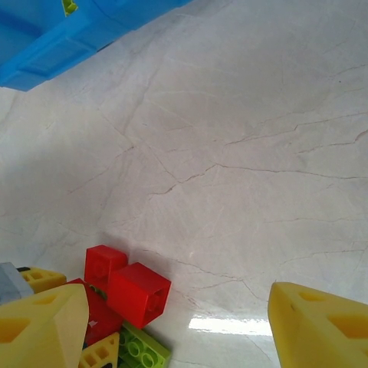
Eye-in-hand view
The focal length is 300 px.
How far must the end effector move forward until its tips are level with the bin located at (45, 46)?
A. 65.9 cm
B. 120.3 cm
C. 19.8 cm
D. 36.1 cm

C

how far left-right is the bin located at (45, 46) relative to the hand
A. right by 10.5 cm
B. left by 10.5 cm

B

